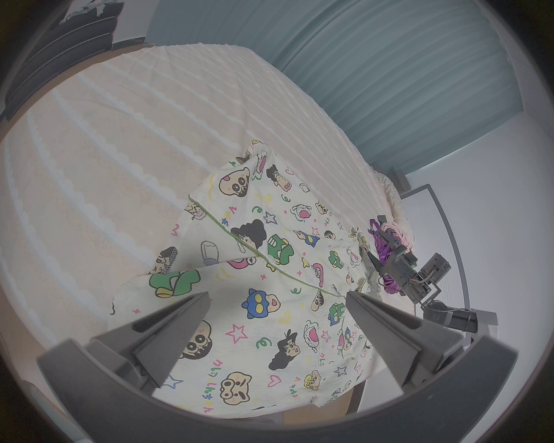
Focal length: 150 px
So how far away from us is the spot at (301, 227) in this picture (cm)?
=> 29.3 cm
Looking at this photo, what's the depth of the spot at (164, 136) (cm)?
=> 17.9 cm
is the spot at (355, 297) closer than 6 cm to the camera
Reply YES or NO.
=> NO
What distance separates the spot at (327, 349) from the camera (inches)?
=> 8.4 in
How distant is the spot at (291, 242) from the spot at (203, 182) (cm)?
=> 16.6 cm
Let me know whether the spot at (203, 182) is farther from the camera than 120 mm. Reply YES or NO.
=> YES
